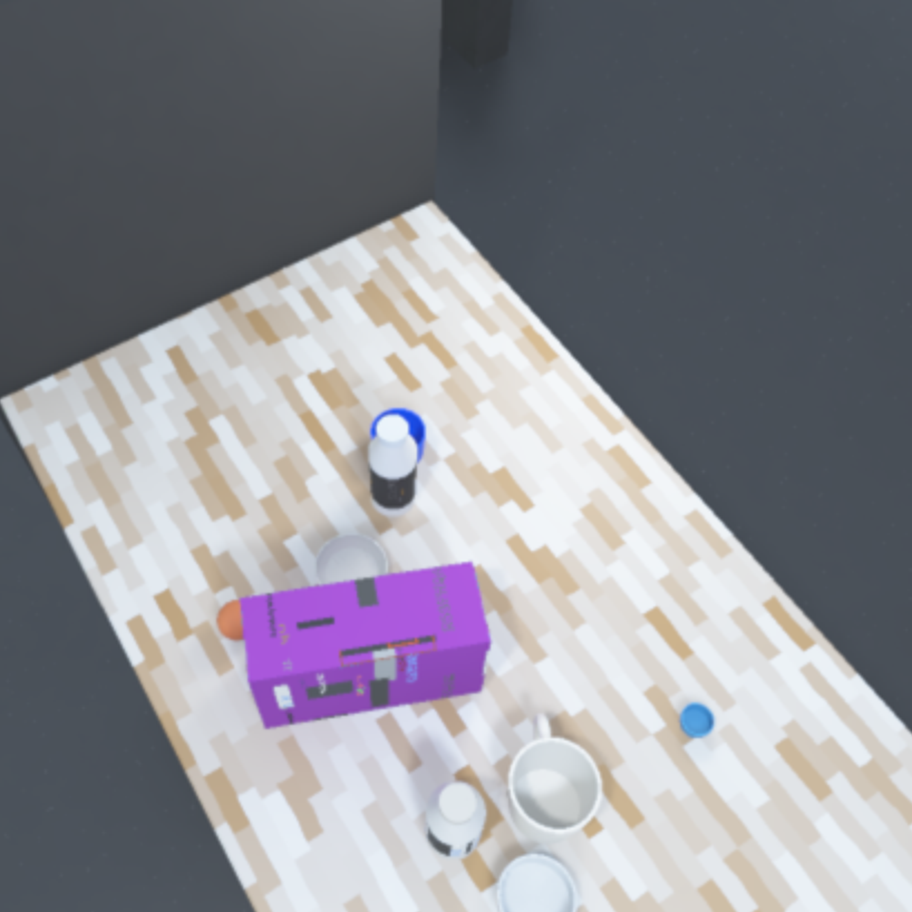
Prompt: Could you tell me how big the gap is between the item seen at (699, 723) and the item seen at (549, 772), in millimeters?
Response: 113 mm.

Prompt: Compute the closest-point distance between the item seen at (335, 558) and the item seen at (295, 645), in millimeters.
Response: 32 mm.

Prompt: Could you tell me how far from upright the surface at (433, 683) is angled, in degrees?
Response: 0 deg.

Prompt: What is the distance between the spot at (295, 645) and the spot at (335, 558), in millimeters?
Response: 196 mm.

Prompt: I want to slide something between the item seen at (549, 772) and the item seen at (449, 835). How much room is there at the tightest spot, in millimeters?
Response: 24 mm.

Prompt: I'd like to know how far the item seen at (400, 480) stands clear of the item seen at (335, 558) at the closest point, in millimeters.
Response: 37 mm.

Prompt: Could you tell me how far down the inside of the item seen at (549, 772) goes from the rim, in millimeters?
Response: 73 mm.

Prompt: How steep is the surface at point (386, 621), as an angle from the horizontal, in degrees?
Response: 0 deg.

